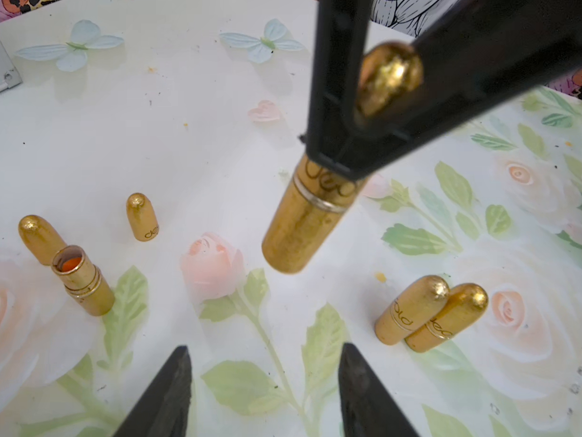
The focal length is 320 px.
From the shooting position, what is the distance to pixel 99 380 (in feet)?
0.643

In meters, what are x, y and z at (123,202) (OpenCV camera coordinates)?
(-0.143, -0.013, 0.262)

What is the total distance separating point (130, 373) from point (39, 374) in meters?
0.053

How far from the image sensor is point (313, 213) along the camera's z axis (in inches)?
4.09

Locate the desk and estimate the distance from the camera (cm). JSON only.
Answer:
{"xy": [168, 130], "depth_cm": 31.4}

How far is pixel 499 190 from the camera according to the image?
33.4 cm

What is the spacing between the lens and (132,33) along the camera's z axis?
1.305 feet

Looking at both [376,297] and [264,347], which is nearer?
[264,347]

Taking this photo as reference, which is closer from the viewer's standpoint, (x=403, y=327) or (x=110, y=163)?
(x=403, y=327)

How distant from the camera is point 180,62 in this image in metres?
0.380

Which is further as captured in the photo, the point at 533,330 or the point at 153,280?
the point at 533,330

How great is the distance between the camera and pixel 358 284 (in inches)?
10.06

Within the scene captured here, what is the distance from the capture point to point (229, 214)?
0.272 meters

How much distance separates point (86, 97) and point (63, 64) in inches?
2.82

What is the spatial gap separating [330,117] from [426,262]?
0.752 ft

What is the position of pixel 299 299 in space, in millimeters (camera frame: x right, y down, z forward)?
(5, 54, 242)

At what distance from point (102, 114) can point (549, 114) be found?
0.536 m

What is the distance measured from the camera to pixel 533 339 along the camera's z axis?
0.255 m
